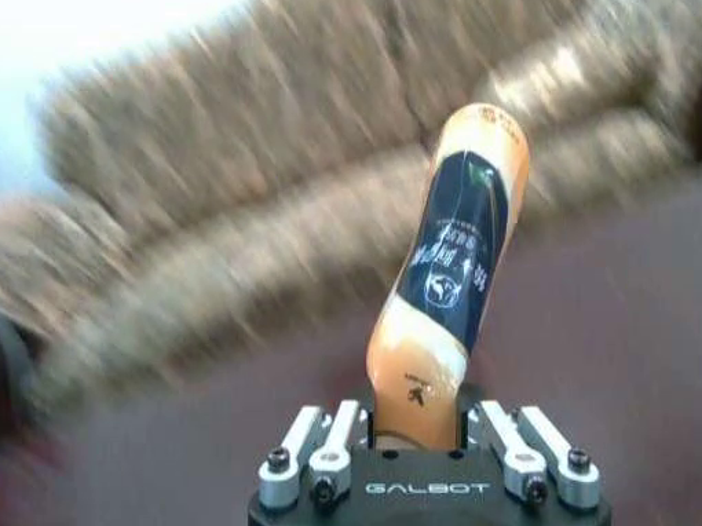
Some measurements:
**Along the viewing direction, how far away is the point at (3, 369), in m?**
1.199 metres

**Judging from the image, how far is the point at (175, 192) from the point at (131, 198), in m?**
0.159 metres

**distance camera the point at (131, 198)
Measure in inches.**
64.9 inches

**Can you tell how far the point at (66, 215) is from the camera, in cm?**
154.7 centimetres

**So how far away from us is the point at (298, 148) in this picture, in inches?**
62.5 inches

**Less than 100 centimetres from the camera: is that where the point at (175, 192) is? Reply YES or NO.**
NO

